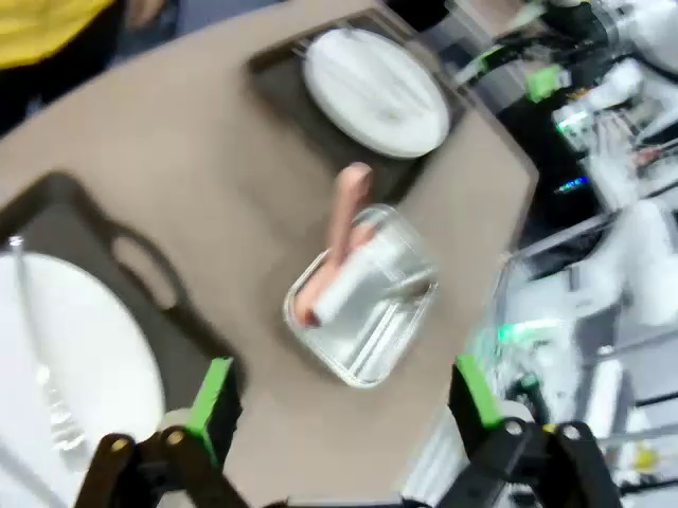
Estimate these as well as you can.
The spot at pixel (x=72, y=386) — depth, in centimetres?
Approx. 25.5 centimetres
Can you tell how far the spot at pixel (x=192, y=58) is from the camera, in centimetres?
Approx. 44.0 centimetres
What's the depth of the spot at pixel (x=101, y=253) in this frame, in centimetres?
Approx. 31.6 centimetres
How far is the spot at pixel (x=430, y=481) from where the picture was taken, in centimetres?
Approx. 56.5 centimetres
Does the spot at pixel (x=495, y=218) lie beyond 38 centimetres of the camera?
Yes
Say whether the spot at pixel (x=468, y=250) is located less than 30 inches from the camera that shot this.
Yes
